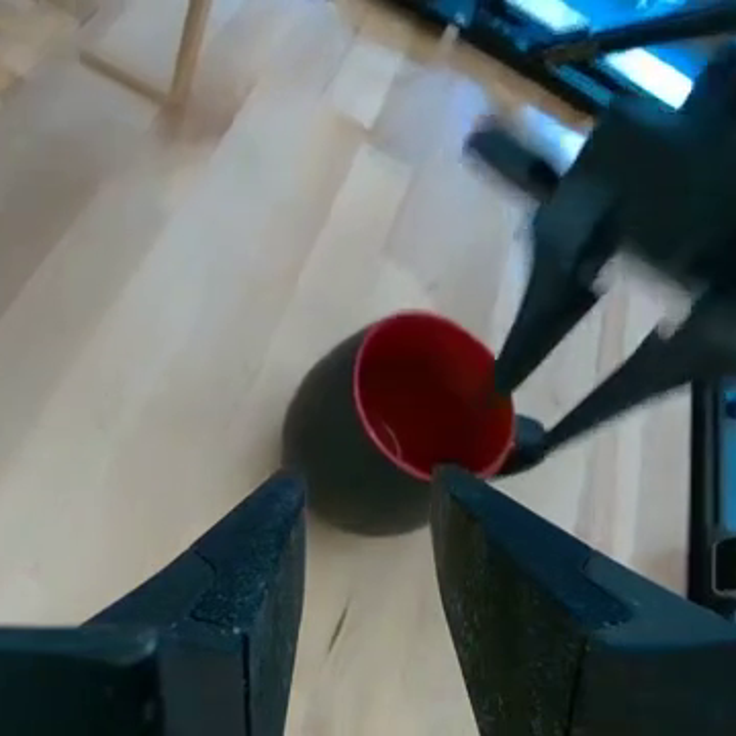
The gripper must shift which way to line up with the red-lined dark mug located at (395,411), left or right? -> Right
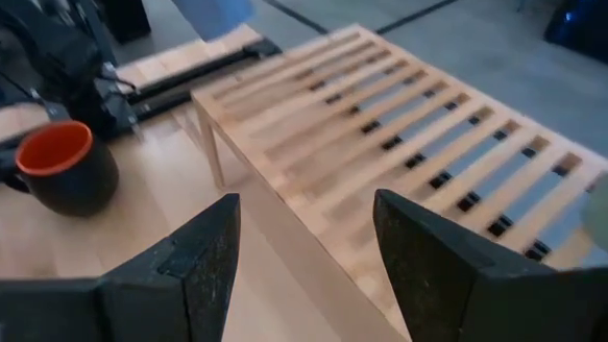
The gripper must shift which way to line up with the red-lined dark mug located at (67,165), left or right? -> Left
